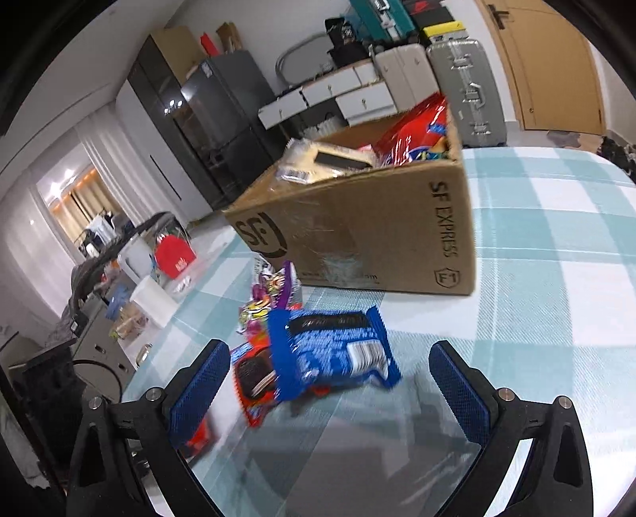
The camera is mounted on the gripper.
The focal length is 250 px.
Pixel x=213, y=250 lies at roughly 92.7 cm from the camera.
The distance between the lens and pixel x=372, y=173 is 14.0 cm.
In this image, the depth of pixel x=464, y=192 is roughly 12.1 cm.
